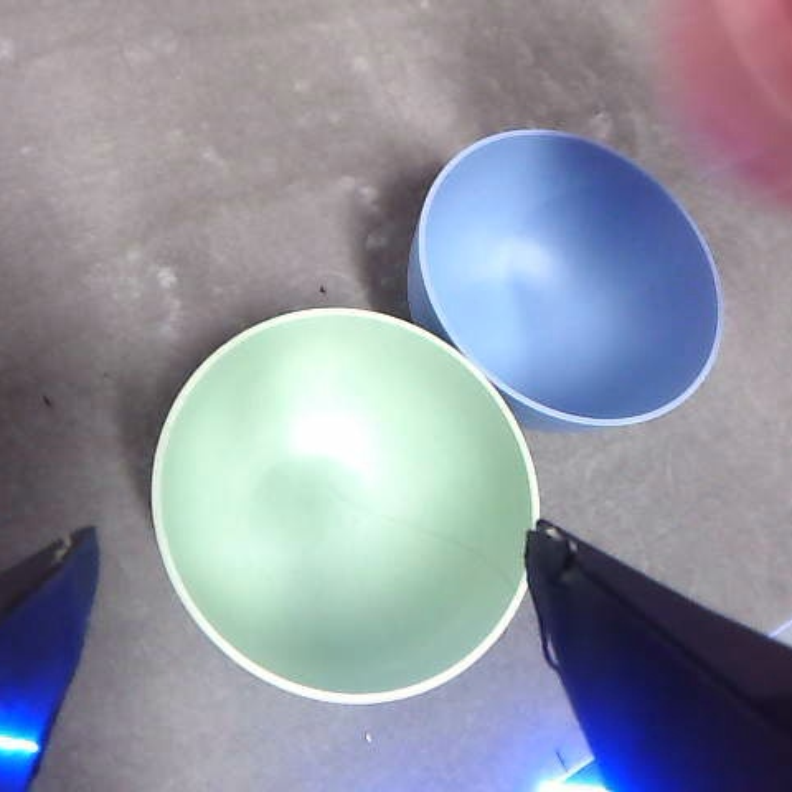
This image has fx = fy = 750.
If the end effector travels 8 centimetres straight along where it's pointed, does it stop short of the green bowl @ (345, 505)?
Yes

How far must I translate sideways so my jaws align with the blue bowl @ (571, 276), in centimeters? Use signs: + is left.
-13.9

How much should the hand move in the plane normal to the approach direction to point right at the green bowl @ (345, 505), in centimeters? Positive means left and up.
(-1.5, -10.0)

